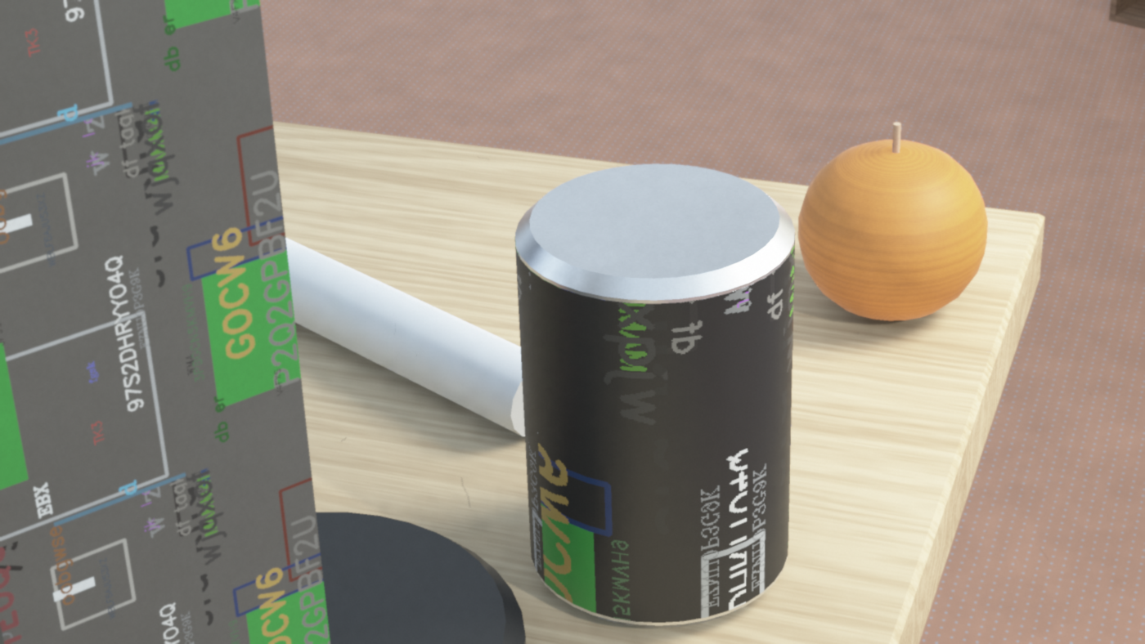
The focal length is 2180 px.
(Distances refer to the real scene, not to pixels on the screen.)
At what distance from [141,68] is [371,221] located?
51.9cm

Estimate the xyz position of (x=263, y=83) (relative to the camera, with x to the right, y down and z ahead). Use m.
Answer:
(-0.045, -0.034, 0.315)

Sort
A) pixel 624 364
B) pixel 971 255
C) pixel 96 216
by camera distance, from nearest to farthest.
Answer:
pixel 96 216
pixel 624 364
pixel 971 255

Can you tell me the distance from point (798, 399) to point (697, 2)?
1975mm

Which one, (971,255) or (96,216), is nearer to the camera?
(96,216)

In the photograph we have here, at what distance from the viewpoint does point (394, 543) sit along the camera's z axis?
0.61 m

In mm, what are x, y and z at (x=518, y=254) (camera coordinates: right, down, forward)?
(-14, -18, 571)

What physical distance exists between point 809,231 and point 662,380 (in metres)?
0.18

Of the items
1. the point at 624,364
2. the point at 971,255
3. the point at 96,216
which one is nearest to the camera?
the point at 96,216

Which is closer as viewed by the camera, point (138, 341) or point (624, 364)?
point (138, 341)

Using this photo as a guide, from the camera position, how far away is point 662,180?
1.950 feet

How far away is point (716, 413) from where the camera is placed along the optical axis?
0.56 meters

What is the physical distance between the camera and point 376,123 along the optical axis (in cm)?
235.5

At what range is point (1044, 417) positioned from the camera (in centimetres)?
180.6

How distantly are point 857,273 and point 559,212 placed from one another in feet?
0.55

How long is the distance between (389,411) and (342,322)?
0.04m

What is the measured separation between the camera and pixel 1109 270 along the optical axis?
201.9cm

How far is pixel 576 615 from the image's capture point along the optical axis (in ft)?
1.99

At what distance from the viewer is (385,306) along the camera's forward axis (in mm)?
713

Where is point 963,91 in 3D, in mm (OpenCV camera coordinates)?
(427, -252, 2380)

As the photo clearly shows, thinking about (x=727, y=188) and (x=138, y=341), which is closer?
(x=138, y=341)

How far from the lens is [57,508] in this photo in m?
0.32

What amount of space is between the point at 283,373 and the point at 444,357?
1.159 feet
